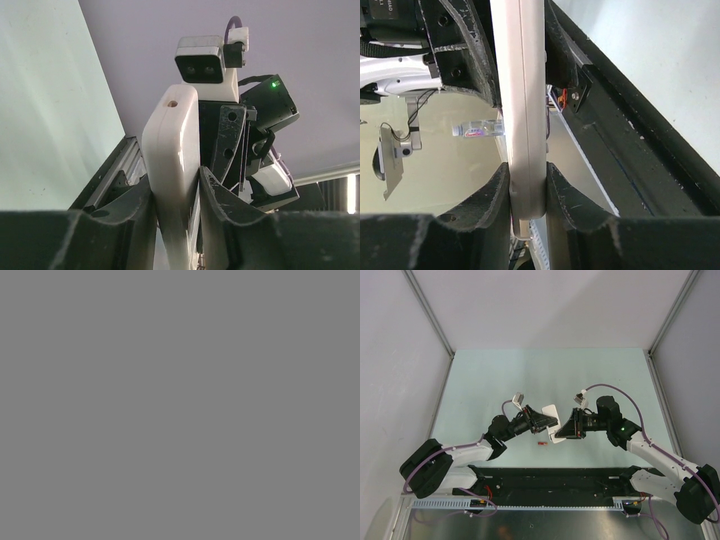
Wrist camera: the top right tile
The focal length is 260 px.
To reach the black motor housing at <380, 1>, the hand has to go left.
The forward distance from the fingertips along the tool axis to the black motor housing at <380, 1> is 13.2 cm.
